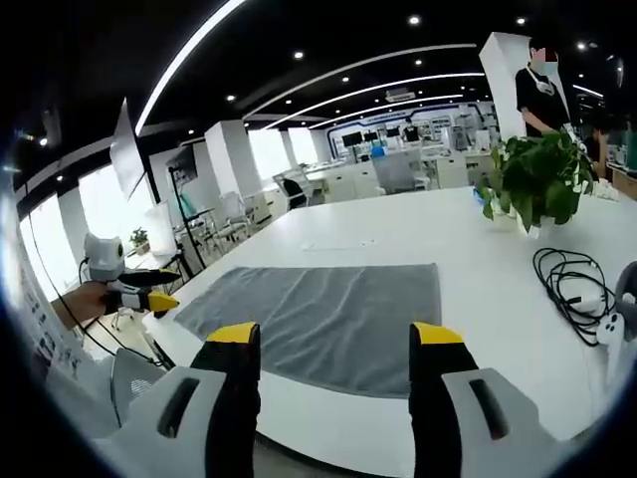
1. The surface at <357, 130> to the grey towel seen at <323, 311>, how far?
~20.2 ft
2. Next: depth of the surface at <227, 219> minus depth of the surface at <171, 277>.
~9.6 ft
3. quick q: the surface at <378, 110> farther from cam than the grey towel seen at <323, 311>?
yes
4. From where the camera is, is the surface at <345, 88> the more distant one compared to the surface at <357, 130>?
no
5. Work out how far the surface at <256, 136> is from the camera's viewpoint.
~17.0 ft
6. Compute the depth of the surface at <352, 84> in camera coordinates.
~13.7 ft
